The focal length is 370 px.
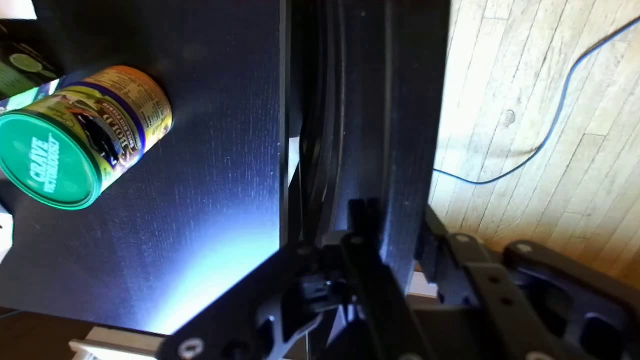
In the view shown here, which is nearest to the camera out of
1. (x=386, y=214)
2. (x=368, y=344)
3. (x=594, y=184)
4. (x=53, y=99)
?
(x=368, y=344)

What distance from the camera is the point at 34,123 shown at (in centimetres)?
26.8

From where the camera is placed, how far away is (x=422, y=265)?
0.479 ft

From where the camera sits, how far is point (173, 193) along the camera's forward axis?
0.448 m

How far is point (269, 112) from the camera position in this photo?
37.2cm

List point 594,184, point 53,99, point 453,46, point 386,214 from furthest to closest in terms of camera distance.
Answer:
point 594,184 → point 453,46 → point 53,99 → point 386,214

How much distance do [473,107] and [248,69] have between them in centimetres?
93.5

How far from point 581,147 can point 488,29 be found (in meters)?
0.489

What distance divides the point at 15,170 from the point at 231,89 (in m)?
0.191

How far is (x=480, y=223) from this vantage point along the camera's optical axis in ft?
4.402

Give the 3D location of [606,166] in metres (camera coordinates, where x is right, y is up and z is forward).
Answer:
(0.895, 0.052, 1.157)

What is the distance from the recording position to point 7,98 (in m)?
0.327

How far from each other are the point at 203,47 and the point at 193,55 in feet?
0.044

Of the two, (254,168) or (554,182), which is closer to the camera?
(254,168)

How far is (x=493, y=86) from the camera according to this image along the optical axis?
1.070 meters

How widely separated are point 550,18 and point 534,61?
11.1 cm

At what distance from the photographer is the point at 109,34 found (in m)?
0.352

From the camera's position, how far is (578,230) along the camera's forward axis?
1.302m

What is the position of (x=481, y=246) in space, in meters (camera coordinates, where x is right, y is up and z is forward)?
(0.054, -0.022, 0.125)

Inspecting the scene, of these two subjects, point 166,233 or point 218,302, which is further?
point 166,233

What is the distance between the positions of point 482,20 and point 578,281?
3.448ft

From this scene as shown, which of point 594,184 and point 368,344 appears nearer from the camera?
point 368,344

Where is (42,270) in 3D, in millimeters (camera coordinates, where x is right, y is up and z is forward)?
(-440, -138, 576)
